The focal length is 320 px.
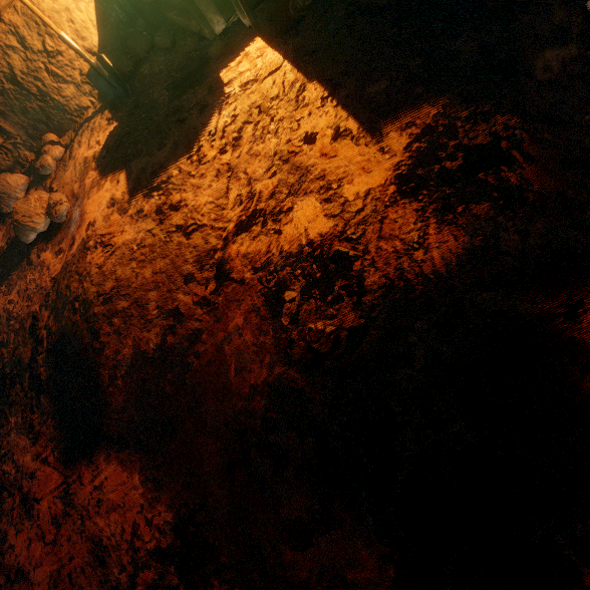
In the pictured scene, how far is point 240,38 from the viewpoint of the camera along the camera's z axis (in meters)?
2.20

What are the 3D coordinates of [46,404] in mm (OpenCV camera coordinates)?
(-1690, 746, 2171)

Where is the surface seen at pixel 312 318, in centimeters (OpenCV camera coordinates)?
(7, 9, 130)

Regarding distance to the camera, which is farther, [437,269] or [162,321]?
[162,321]

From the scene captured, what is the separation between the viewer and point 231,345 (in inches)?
58.1

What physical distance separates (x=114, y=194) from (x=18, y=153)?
1983 mm

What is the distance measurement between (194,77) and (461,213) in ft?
6.97

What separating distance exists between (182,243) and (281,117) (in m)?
0.89

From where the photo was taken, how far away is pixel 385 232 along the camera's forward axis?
125 centimetres

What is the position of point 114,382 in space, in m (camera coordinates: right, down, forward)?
(-0.98, 0.48, 1.74)

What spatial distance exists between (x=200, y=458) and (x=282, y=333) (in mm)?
700

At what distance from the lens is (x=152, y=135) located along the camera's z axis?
213cm

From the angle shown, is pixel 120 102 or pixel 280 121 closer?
pixel 280 121

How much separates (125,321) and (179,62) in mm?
2069

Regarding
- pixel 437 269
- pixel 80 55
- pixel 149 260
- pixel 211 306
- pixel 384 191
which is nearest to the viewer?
pixel 437 269

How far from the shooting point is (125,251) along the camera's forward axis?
1931mm

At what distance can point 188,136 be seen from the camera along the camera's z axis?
2062mm

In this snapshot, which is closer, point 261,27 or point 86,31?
point 261,27

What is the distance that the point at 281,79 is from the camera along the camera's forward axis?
1.77 meters

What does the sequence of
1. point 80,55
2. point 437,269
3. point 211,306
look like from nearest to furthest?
point 437,269, point 211,306, point 80,55

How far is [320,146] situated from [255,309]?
0.83 metres

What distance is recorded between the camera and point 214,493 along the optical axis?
4.60ft

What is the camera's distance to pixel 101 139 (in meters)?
2.58
